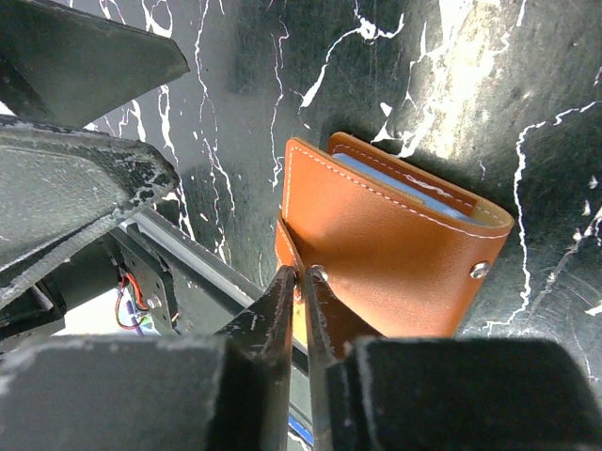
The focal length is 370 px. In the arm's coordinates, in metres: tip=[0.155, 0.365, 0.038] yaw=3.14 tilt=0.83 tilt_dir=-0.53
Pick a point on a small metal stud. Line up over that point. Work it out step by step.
Small metal stud: at (480, 270)
Going straight down, the gripper lands at: (300, 277)
Offset right in the image ≈ 0.061 m
Offset up in the image ≈ 0.022 m
Image right, in the arm's axes = (cos(yaw), sin(yaw)) = (cos(3.14), sin(3.14)) = (-1.000, 0.002)
Image up, in the arm's axes = (-sin(yaw), cos(yaw)) = (-0.002, -1.000)
Move = offset right · image right + offset up · image up = 0.061 · (-1.000, 0.002) + 0.022 · (-0.002, -1.000) = (-0.061, -0.022) m
Target = tip + move = (0.155, 0.365) + (-0.061, -0.022) = (0.094, 0.343) m
Distance to move = √((-0.061)² + (-0.022)²) = 0.065 m
Lined up already (within 0.02 m)? 0.065 ≥ 0.02, so no
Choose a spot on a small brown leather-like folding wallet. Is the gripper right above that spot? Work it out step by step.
Small brown leather-like folding wallet: at (406, 243)
Going straight down, the gripper lands at: (300, 277)
Offset right in the image ≈ 0.039 m
Offset up in the image ≈ 0.026 m
Image right, in the arm's axes = (cos(yaw), sin(yaw)) = (cos(3.14), sin(3.14)) = (-1.000, 0.002)
Image up, in the arm's axes = (-sin(yaw), cos(yaw)) = (-0.002, -1.000)
Move = offset right · image right + offset up · image up = 0.039 · (-1.000, 0.002) + 0.026 · (-0.002, -1.000) = (-0.039, -0.026) m
Target = tip + move = (0.155, 0.365) + (-0.039, -0.026) = (0.116, 0.339) m
Distance to move = √((-0.039)² + (-0.026)²) = 0.047 m
Lined up (within 0.02 m)? 0.047 ≥ 0.02, so no
